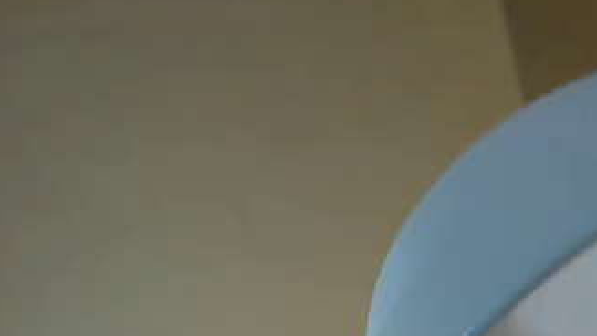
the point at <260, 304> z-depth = 20.7 in
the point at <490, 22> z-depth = 18.1 in
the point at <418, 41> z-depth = 18.3 in
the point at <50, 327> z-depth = 20.6 in
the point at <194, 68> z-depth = 18.4 in
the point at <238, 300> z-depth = 20.6 in
